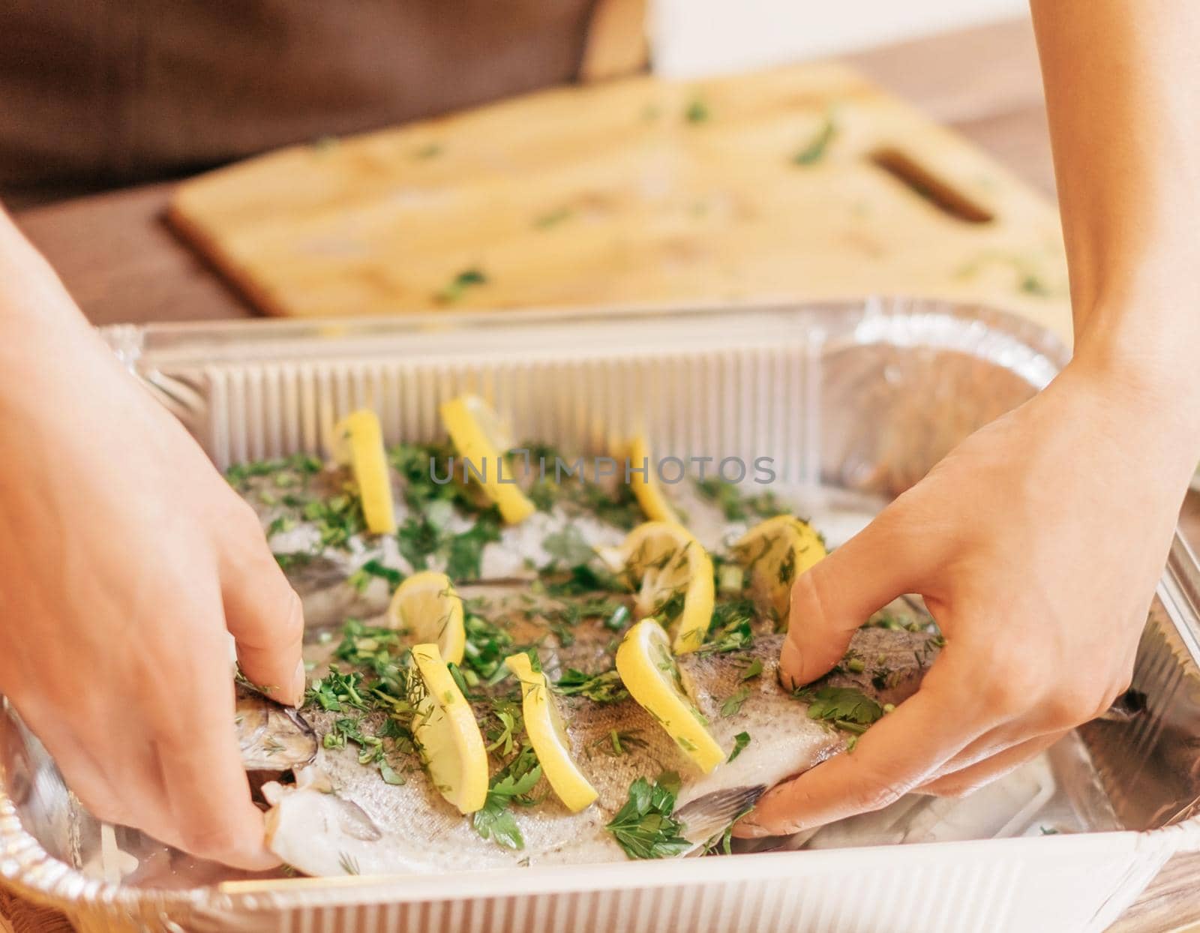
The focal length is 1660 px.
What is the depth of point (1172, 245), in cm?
44.1
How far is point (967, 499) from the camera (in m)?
0.425
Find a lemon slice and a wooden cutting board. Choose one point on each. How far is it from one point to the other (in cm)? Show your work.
Lemon slice: at (449, 734), depth ≈ 45.5 cm
Wooden cutting board: at (637, 206), depth ≈ 74.2 cm
Difference in the image plane ≈ 19.9 cm
Depth difference = 74.2 − 45.5 = 28.7 cm
Distance = √(difference in the image plane² + depth difference²) = √(19.9² + 28.7²) = 34.9 cm
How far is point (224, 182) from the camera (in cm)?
72.1
